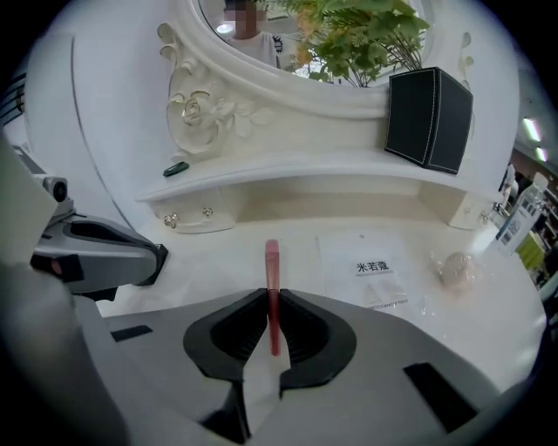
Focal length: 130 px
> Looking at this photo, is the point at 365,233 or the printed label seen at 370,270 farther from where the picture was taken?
The point at 365,233
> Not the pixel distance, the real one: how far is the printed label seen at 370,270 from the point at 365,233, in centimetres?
Approximately 5.8 centimetres
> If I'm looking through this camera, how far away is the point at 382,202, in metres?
Approximately 0.203 metres
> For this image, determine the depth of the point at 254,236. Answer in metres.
Approximately 0.182 metres
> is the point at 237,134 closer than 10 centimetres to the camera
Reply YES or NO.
NO
